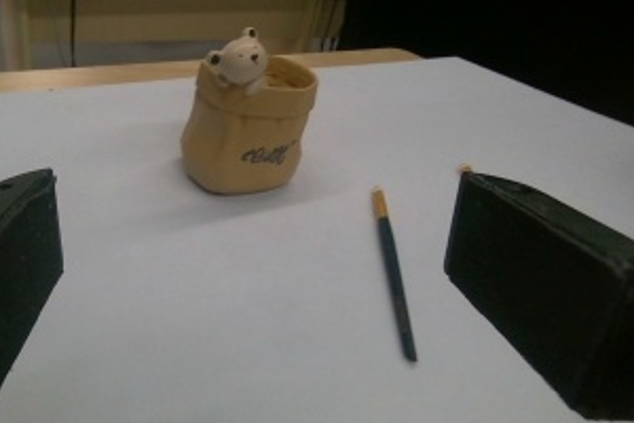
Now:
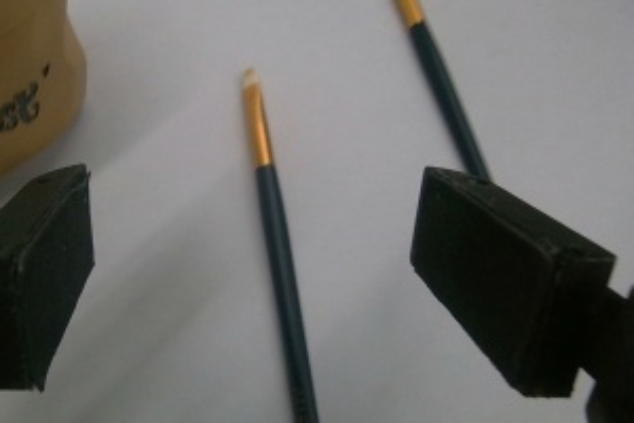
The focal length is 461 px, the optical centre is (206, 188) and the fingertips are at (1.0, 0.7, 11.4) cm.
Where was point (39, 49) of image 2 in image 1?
[295, 132]
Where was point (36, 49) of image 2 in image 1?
[294, 132]
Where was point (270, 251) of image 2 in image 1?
[383, 252]
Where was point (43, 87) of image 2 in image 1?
[289, 150]
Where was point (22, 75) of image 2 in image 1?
[286, 138]
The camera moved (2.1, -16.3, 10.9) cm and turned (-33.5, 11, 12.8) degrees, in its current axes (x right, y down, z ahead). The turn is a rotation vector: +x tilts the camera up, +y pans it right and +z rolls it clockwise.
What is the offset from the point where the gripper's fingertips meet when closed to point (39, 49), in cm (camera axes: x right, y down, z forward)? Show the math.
Same point in image 1: (295, 132)
Lens distortion: small
Without the rotation = (295, 132) rotated by (33.5, -11, -12.8) degrees = (161, -214)
Shift in y = -214 - 49 = -263 px
Pixels from centre = -214 - 188 = -402 px
Depth = (focal length × move down - pixels from centre × move ahead) / shift = (461 × (-16.3) - (-402) × 10.9) / (-263) = (-7514.3 - (-4381.8)) / (-263) = -3132.5 / (-263) = 11.9 cm
Right of the camera = (x - centre x) × depth / focal length = (39 - 206) × 11.9 / 461 = -4.3 cm
Down from the camera = (y - centre y) × depth / focal length = (49 - 188) × 11.9 / 461 = -3.6 cm
From the fingertips = (right, down, depth) - fingertips = (-4.3, -3.6, 11.9) - (1.0, 0.7, 11.4) = (-5.3, -4.3, 0.5) cm
Between the fingers? no
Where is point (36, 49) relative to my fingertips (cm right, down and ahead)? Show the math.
Same point in image 1: (294, 132)
Lens distortion: small
Without the rotation = (294, 132) rotated by (33.5, -11, -12.8) degrees = (160, -214)
Shift in y = -214 - 49 = -263 px
Pixels from centre = -214 - 188 = -402 px
Depth = (focal length × move down - pixels from centre × move ahead) / shift = (461 × (-16.3) - (-402) × 10.9) / (-263) = (-7514.3 - (-4381.8)) / (-263) = -3132.5 / (-263) = 11.9 cm
Right of the camera = (x - centre x) × depth / focal length = (36 - 206) × 11.9 / 461 = -4.4 cm
Down from the camera = (y - centre y) × depth / focal length = (49 - 188) × 11.9 / 461 = -3.6 cm
From the fingertips = (right, down, depth) - fingertips = (-4.4, -3.6, 11.9) - (1.0, 0.7, 11.4) = (-5.4, -4.3, 0.5) cm
Between the fingers? no
